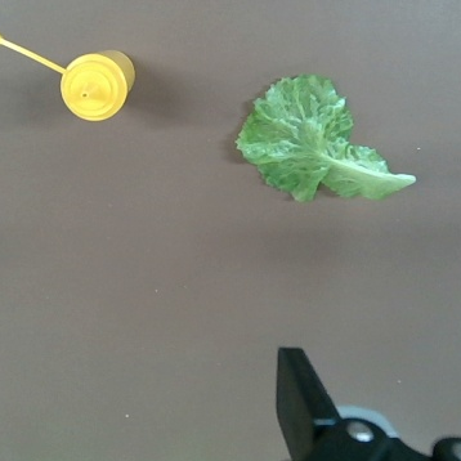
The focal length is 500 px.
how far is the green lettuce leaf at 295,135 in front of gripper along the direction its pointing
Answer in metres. Still 0.335 metres.
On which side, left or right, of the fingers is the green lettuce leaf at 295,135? Easy: right.
